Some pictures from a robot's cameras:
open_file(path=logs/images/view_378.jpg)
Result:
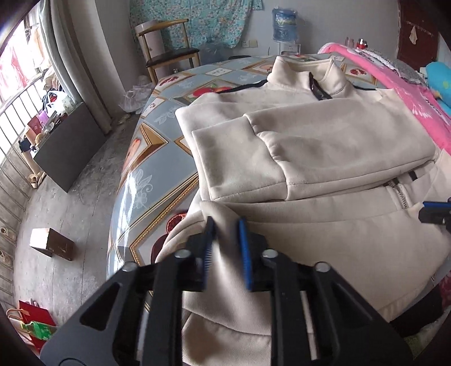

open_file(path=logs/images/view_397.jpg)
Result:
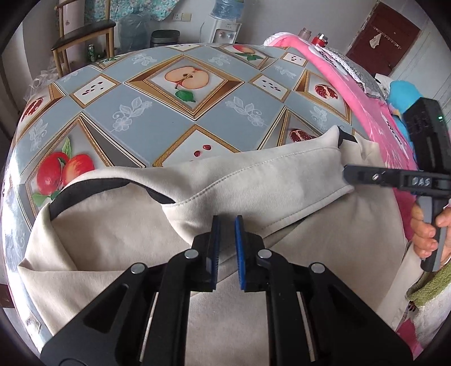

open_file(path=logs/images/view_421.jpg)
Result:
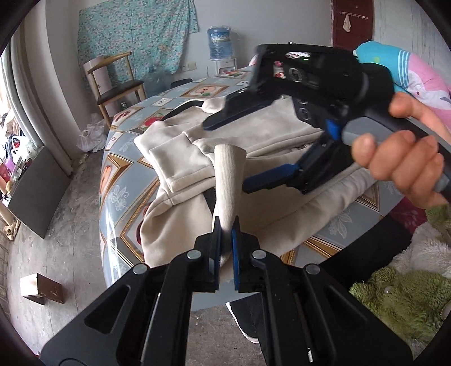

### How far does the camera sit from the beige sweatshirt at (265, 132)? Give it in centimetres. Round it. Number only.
29

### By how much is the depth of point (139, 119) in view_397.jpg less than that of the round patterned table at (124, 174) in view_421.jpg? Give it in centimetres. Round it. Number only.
11

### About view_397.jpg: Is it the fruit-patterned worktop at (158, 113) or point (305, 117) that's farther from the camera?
point (305, 117)

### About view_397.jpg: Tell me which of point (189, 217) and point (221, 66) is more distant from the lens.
point (221, 66)

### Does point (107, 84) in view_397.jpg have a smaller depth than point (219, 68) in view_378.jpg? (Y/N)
Y

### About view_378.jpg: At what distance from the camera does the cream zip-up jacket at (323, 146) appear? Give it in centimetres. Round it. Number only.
17

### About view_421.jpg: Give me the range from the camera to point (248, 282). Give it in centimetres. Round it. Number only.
7

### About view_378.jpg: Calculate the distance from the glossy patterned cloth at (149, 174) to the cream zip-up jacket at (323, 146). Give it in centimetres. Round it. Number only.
21

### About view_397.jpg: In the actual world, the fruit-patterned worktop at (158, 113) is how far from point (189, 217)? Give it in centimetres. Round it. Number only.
13

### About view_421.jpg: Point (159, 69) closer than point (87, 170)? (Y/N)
N

